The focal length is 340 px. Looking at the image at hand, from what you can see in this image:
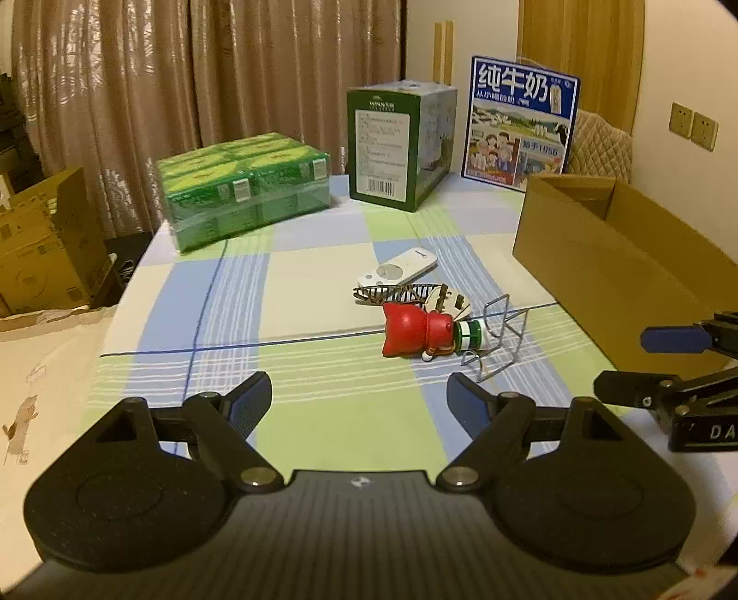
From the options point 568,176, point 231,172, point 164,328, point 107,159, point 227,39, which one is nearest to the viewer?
point 164,328

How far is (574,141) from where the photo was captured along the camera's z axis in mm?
672

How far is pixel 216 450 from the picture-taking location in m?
0.068

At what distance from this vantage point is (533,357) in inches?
12.75

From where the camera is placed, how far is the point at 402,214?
56.4 cm

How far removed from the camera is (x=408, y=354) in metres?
0.332

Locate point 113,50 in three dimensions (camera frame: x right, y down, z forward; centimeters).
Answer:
(-104.3, -102.8, 87.8)

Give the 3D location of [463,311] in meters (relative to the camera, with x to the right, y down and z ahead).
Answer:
(0.110, 0.018, 0.358)

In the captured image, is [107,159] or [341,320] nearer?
[341,320]

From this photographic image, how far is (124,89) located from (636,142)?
1932mm

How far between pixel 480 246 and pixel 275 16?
4.245 ft

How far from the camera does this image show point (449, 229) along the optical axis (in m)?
0.527

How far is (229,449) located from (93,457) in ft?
0.110

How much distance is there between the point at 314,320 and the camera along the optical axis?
0.369m

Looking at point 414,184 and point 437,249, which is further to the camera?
point 414,184

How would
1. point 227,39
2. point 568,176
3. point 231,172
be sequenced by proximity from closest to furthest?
point 568,176 → point 231,172 → point 227,39

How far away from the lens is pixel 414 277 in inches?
16.52

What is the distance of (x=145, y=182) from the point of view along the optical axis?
1305 mm

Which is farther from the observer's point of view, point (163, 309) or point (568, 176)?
point (568, 176)

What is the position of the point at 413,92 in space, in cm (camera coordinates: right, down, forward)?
(8.1, -31.4, 46.6)

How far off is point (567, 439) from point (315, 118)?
1.500 metres

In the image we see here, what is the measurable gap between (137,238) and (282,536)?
67.20 inches

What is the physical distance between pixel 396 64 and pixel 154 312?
1.371 metres
